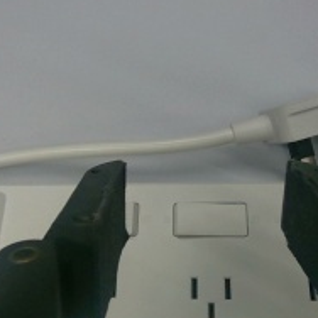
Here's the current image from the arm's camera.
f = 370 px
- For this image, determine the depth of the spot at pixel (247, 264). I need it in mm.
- 137 millimeters
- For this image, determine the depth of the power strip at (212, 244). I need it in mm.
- 141 millimeters
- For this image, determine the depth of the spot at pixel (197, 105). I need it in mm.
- 191 millimeters
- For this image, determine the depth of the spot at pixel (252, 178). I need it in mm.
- 174 millimeters
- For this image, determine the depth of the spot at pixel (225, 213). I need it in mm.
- 144 millimeters
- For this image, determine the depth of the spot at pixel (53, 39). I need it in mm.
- 218 millimeters
